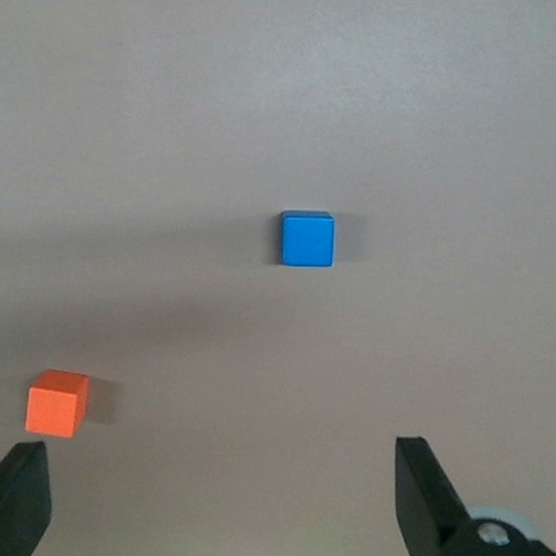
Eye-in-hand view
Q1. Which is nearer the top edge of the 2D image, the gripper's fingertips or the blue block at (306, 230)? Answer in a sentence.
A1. The blue block at (306, 230) is nearer the top of the 2D image than the gripper's fingertips.

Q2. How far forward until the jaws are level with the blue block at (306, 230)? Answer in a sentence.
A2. Counting only the direction the gripper points, the blue block at (306, 230) is ahead of the jaw tips by 0.416 meters.

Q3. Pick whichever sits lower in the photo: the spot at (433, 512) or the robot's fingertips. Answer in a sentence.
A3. The spot at (433, 512) is lower in the photo.

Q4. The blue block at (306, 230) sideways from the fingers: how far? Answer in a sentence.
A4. The side offset from the fingertips to the blue block at (306, 230) works out to 0.059 meters right.

